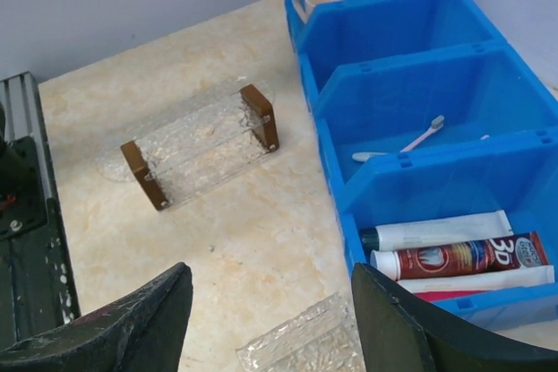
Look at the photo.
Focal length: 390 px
Measured only along the gripper's pointing direction, how far away from the fingertips is the long blue plastic compartment bin seen at <408, 60>?
Roughly 352 mm.
Compared with the jaws, is the long blue plastic compartment bin seen at <408, 60> on the left or the right?
Should be right.
